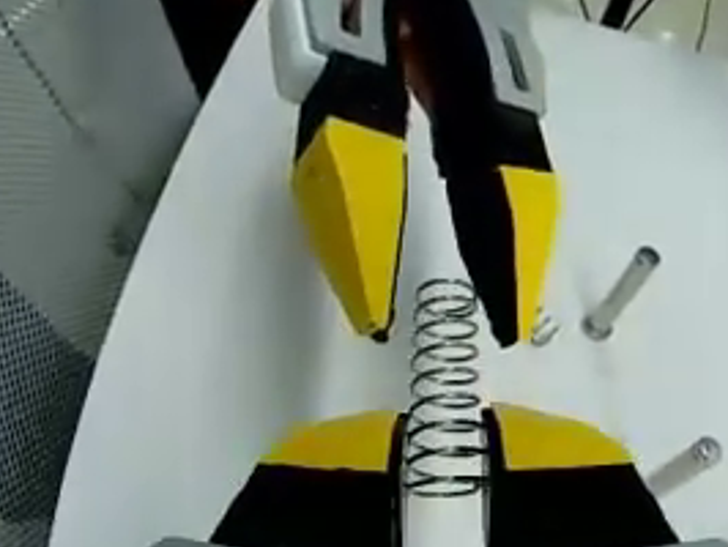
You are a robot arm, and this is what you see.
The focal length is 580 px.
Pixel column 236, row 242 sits 0.28 meters from the camera.
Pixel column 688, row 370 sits 0.27 meters from the camera.
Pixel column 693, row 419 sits 0.25 meters from the camera.
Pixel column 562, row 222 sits 0.33 meters from the camera.
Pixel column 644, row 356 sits 0.27 meters from the camera.
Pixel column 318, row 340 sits 0.25 meters from the camera.
